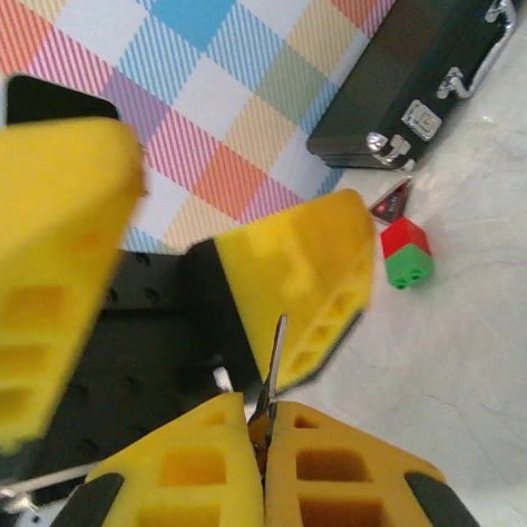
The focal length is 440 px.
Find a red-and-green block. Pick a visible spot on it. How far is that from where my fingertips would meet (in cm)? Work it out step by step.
Where the fingertips would meet: at (262, 426), depth: about 9.3 cm
Red-and-green block: at (406, 243), depth: about 39.6 cm
Ahead = object depth - fingertip depth = 39.6 - 9.3 = 30.3 cm
Right of the fingertips: about 13.5 cm
Down from the fingertips: about -5.1 cm
Distance = sqrt(ahead^2 + right^2 + down^2) = sqrt(30.3^2 + 13.5^2 + (-5.1)^2) = 33.6 cm
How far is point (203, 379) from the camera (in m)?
0.158
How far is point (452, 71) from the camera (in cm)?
46.1
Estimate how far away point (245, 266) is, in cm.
14.7
